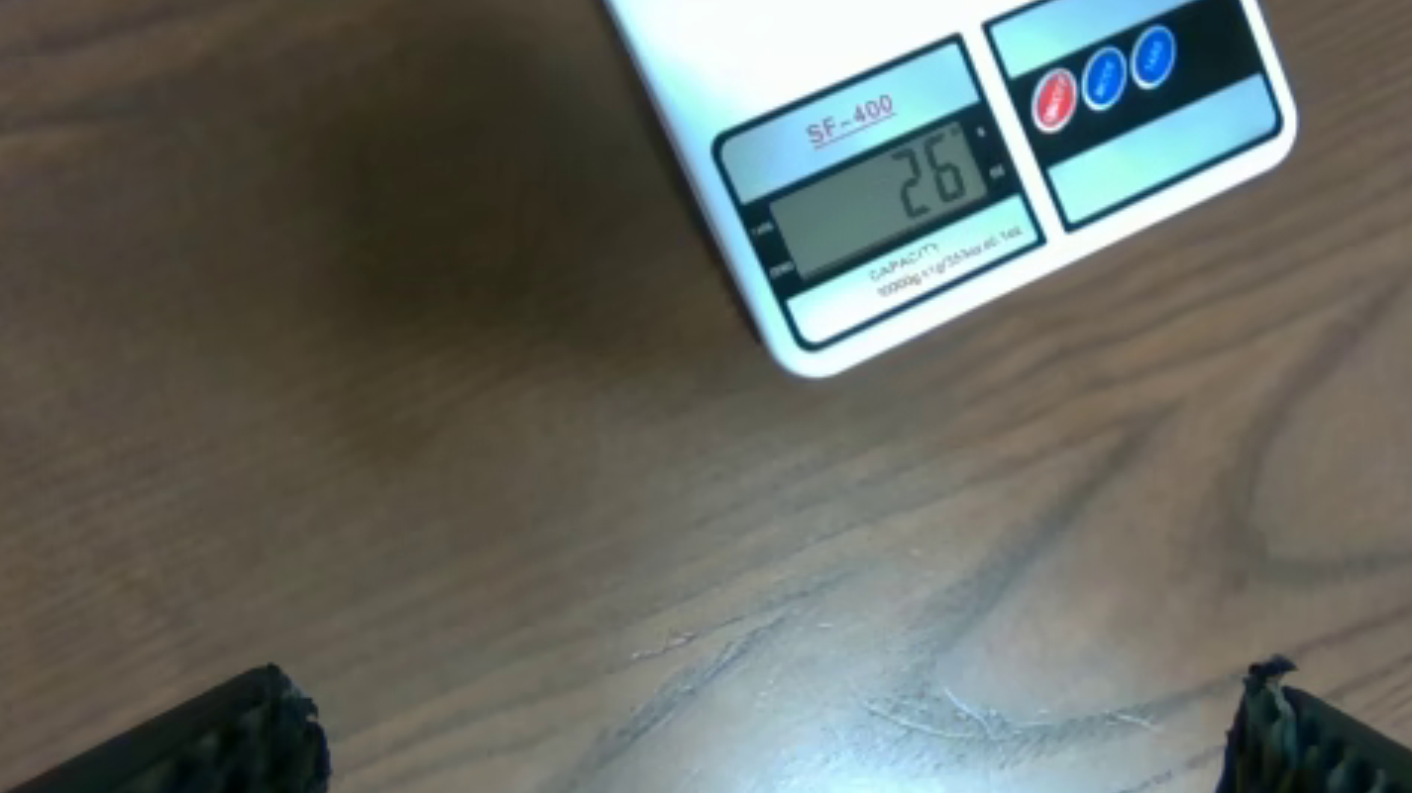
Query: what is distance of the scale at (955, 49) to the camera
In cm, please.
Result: 23.3 cm
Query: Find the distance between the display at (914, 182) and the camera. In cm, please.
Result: 23.2 cm
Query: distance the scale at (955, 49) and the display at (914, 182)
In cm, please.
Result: 3.4 cm
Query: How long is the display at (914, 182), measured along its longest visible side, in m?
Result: 0.051 m
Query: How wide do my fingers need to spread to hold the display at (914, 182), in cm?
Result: 2.0 cm
